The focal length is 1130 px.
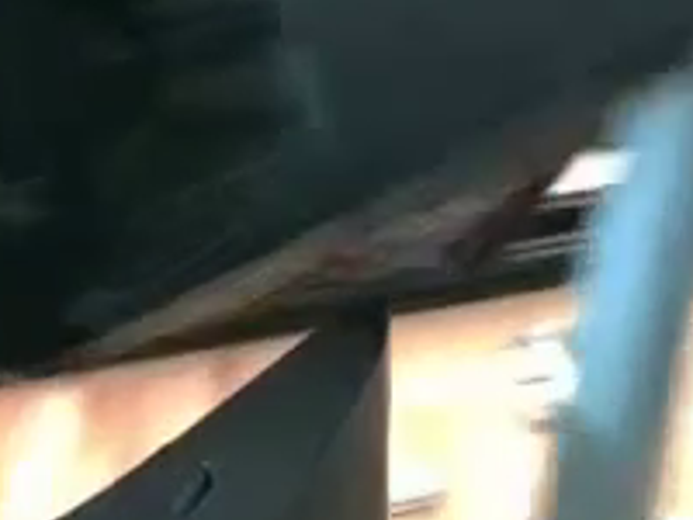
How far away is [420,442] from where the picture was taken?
509mm

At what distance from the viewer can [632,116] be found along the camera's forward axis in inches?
3.62

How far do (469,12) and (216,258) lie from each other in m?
0.034

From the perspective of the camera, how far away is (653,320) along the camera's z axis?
0.321 ft

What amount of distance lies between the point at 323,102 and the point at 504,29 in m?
0.017

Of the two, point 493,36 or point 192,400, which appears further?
point 192,400

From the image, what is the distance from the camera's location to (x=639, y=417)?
0.334 ft

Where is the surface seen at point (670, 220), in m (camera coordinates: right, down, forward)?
(0.028, -0.003, 0.095)

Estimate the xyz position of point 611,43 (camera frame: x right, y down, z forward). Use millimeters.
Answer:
(20, -16, 83)

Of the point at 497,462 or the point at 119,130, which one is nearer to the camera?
the point at 119,130

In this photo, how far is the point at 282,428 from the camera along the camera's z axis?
3.11 inches

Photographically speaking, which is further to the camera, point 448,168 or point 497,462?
point 497,462

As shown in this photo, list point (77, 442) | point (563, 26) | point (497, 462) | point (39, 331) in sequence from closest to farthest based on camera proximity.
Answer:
point (563, 26), point (39, 331), point (497, 462), point (77, 442)

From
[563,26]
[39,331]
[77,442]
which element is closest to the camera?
[563,26]

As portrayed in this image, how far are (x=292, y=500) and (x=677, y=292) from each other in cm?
4.4

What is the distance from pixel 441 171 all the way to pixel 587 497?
0.036 m

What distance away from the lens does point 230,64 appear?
0.101 meters

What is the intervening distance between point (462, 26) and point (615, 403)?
3.8 cm

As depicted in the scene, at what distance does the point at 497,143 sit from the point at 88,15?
0.047 meters

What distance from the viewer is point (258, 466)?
73 millimetres

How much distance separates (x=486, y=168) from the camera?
91 mm

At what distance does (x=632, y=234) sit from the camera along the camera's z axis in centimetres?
9.6

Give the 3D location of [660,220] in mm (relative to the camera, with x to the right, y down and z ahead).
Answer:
(27, -3, 95)
